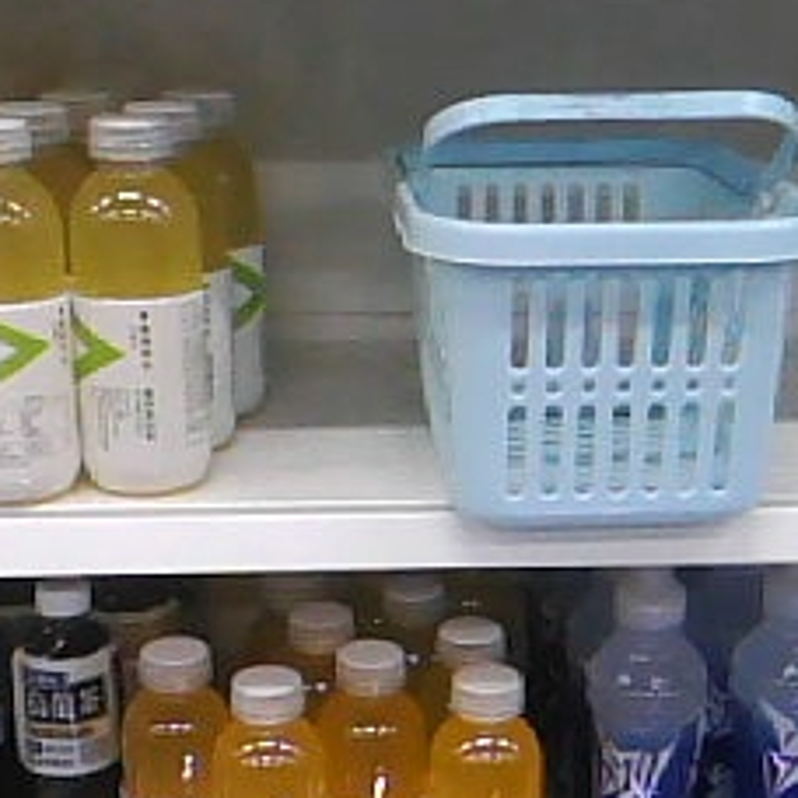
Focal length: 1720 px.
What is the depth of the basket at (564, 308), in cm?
79.7
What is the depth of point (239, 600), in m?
1.052
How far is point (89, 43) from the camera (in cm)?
110.4
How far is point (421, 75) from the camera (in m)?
1.123
